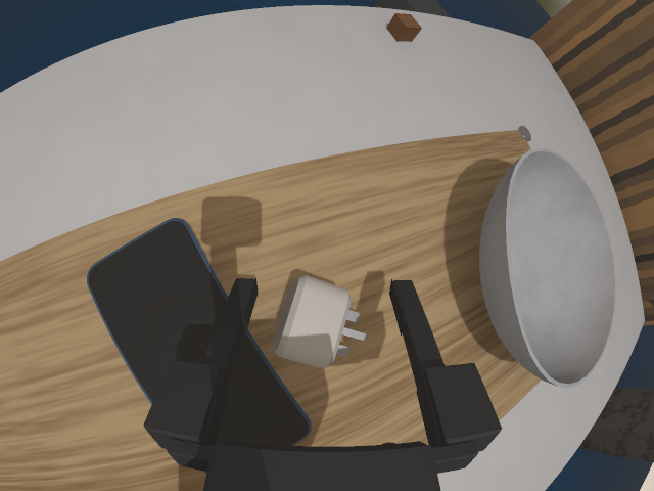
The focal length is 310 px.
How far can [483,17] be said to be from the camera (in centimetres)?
162.4

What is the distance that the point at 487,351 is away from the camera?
21.9 centimetres

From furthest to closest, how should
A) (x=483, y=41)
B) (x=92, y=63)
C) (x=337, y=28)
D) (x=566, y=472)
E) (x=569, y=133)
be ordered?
(x=566, y=472), (x=569, y=133), (x=483, y=41), (x=337, y=28), (x=92, y=63)

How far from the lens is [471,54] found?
12.16 inches

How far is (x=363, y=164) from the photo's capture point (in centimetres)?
21.8

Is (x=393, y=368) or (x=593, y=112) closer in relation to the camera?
(x=393, y=368)

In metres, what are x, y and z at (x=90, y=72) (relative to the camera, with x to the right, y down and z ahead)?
(-0.195, -0.143, 0.170)

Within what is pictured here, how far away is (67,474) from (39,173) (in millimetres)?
212

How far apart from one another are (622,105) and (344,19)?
1.653ft

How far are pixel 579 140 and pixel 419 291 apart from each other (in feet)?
1.454

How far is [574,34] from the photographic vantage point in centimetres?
33.2

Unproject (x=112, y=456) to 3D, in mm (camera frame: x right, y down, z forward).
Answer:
(-135, 133, 126)

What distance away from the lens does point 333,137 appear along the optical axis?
0.715ft

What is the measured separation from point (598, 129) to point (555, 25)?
21.7cm

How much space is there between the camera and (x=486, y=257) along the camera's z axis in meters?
0.179

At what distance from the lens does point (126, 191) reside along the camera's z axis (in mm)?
167

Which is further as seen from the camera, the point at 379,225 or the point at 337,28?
the point at 337,28
